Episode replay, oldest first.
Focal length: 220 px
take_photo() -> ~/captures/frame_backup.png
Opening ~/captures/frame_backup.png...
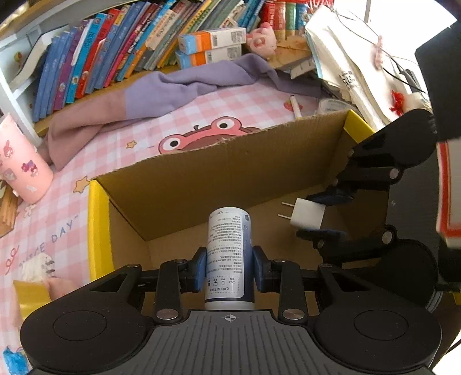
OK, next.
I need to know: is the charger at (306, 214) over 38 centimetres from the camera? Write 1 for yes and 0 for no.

0

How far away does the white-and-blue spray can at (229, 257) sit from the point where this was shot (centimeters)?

About 12.7 centimetres from the camera.

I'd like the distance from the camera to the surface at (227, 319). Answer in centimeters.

5.9 centimetres.

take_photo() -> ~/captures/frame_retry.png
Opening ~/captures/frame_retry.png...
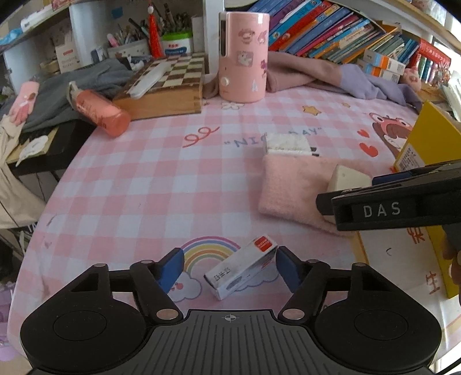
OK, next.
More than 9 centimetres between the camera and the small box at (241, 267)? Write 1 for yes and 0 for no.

1

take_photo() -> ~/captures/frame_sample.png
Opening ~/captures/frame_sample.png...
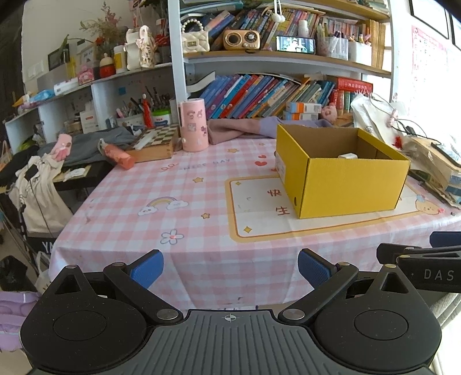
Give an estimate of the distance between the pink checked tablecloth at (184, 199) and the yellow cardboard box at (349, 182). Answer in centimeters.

My estimate is 32.0 centimetres.

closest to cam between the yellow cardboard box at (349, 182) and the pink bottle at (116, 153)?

the yellow cardboard box

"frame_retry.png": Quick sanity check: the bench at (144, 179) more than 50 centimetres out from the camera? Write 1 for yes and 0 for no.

0

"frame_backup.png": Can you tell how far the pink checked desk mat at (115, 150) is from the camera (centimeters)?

About 32.6 centimetres.

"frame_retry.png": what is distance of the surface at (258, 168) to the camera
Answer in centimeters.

It's roughly 24.2 centimetres from the lens.

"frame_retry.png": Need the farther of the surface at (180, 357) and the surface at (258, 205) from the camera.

The surface at (258, 205) is farther.

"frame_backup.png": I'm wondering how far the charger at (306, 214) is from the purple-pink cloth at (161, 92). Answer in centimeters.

Close to 33.3 centimetres.

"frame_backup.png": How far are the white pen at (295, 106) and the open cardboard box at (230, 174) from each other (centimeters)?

Looks like 25.4 centimetres.

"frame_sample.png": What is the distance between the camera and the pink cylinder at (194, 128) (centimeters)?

62.6 centimetres, roughly.

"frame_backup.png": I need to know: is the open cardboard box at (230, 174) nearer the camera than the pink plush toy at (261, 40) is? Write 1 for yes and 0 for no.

1

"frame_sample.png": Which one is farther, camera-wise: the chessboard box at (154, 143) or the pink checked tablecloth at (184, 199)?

The farther one is the chessboard box.

